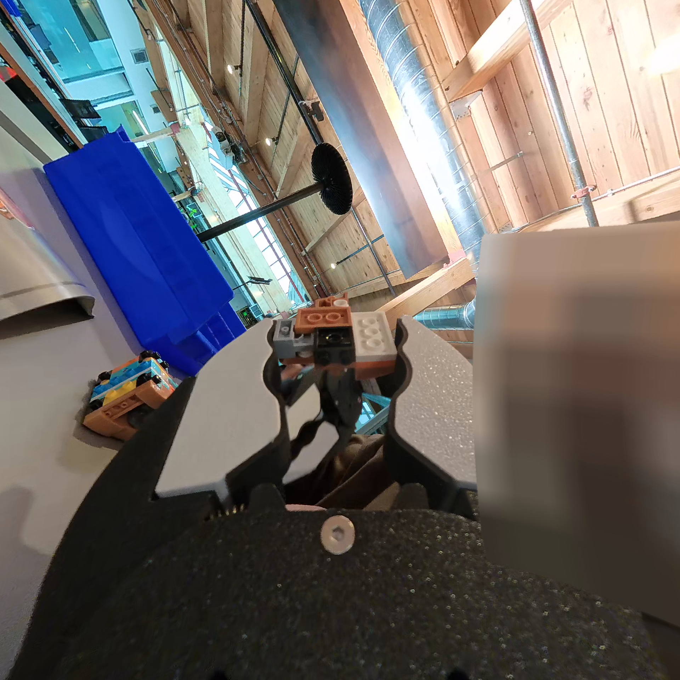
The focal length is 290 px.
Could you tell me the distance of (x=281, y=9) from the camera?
2.032 metres

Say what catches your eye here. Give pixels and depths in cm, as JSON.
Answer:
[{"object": "grey table", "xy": [44, 460], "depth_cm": 10.5}, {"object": "blue bin", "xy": [140, 239], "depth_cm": 31.2}, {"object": "small finished lego car", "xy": [129, 395], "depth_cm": 14.1}]

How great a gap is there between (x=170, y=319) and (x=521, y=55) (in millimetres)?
2861

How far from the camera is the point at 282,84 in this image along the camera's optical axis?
14.115ft

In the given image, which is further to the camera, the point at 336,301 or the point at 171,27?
the point at 171,27

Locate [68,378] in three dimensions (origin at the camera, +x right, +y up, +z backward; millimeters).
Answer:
(-140, -20, -147)

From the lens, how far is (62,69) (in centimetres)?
465.6

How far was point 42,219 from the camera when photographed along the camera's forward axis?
9.61 inches

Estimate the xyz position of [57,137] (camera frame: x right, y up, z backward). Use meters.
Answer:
(-2.046, 1.471, -2.069)

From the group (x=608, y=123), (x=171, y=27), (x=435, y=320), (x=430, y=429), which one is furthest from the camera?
(x=171, y=27)

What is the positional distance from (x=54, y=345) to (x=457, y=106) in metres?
2.958

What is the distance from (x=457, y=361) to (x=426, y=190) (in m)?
2.712

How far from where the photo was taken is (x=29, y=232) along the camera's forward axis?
104 millimetres

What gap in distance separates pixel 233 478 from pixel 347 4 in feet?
10.701

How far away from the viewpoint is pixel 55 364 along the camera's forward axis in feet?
0.471

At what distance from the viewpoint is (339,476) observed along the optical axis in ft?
1.411

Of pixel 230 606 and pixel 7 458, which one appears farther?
pixel 7 458

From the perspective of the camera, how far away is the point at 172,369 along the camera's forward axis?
1.103ft
